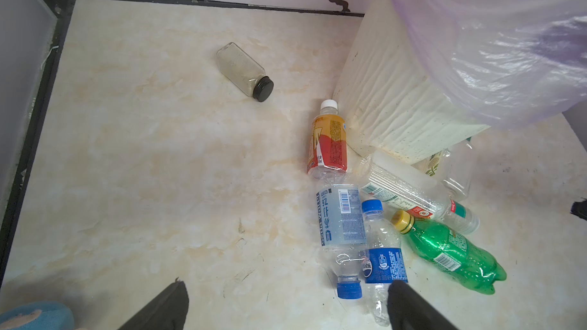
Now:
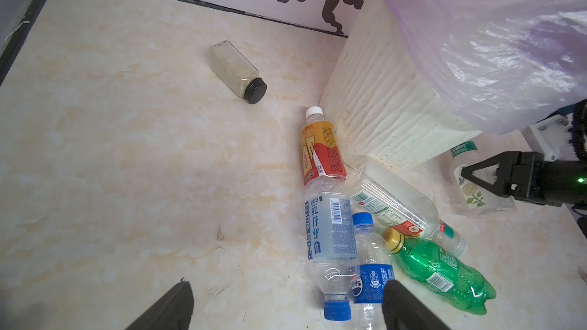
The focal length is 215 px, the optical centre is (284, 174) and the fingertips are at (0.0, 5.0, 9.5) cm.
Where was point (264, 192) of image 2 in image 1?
[278, 187]
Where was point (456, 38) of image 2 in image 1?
[464, 48]
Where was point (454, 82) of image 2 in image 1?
[465, 88]
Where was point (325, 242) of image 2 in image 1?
[336, 230]
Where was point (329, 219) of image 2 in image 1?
[338, 210]
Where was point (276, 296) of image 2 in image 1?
[294, 279]
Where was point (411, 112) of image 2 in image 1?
[424, 110]
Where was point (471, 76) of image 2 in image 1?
[482, 82]
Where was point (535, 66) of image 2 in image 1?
[552, 65]
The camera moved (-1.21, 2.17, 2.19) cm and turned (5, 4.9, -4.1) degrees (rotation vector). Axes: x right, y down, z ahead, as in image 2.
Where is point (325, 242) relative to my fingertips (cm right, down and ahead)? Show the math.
In image 1: (336, 230)
Lens distortion: small
With the camera's turn undone = (336, 230) rotated by (-5, -4.9, 4.1) degrees = (313, 252)
Parallax in x = 313 − 325 = -12 px
Pixels from centre = 313 − 284 = 29 px
Depth = (focal length × move right − pixels from centre × move ahead) / parallax = (215 × (-1.21) − 29 × 2.19) / (-12) = (-260.15 − 63.51) / (-12) = -323.66 / (-12) = 27.0 cm
Right of the camera ≈ 5.2 cm
Down from the camera ≈ 7.9 cm
From the fingertips = (right, down, depth) − fingertips = (5.2, 7.9, 27.0) − (0.0, 5.0, 9.5) = (5.2, 2.9, 17.5) cm
Between the fingers? no
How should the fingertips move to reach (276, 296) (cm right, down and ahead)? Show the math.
In image 1: (294, 279)
Lens distortion: small
With the camera's turn undone = (294, 279) rotated by (-5, -4.9, 4.1) degrees = (267, 303)
Parallax in x = 267 − 276 = -9 px, too small to triangulate
Depth by eye ≈ 27.2 cm
Right of the camera ≈ -1.0 cm
Down from the camera ≈ 14.5 cm
From the fingertips = (right, down, depth) − fingertips = (-1.0, 14.5, 27.2) − (0.0, 5.0, 9.5) = (-1.0, 9.5, 17.7) cm
Between the fingers? no
